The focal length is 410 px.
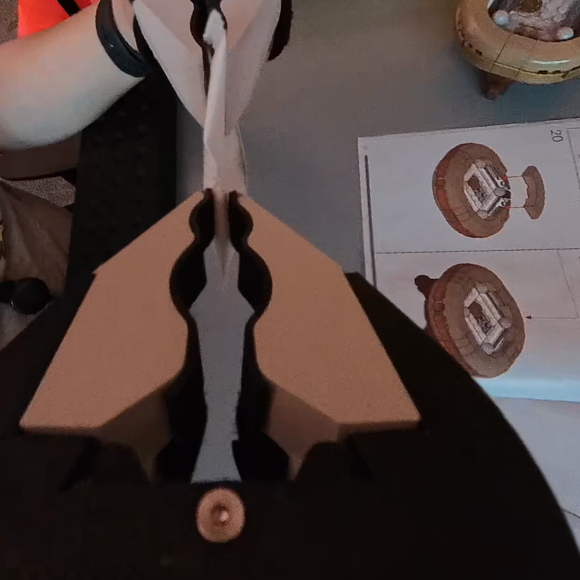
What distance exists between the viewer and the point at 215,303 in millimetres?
327

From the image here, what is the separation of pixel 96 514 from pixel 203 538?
0.044 feet

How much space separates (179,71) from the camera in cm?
13.7

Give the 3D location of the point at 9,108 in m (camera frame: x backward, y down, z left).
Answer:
(-0.311, -0.161, 0.251)

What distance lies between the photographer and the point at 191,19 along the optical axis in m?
0.138

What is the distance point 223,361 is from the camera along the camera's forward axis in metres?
0.320

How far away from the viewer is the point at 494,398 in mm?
299

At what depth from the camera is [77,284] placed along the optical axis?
87 millimetres

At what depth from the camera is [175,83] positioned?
0.459 ft

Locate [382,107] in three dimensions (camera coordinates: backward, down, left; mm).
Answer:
(-337, -153, -73)

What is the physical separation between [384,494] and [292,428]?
0.063 ft

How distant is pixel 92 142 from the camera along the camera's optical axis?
0.340 meters

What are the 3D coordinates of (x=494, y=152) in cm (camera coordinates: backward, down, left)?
(-32.1, -10.6, -14.7)

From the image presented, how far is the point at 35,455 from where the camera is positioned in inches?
2.34
